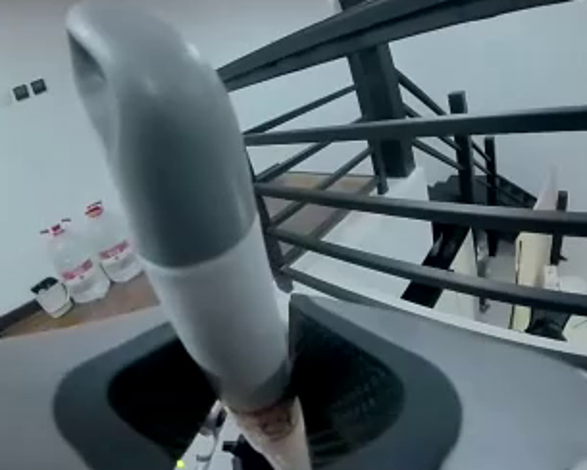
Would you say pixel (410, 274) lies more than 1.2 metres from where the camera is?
No.
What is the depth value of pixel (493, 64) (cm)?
378.8 centimetres.
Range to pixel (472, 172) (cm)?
295.5 centimetres.
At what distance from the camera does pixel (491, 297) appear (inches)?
22.8 inches.
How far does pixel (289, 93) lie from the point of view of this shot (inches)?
107.7 inches.
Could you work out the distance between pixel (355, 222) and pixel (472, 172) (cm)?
228.0 centimetres.
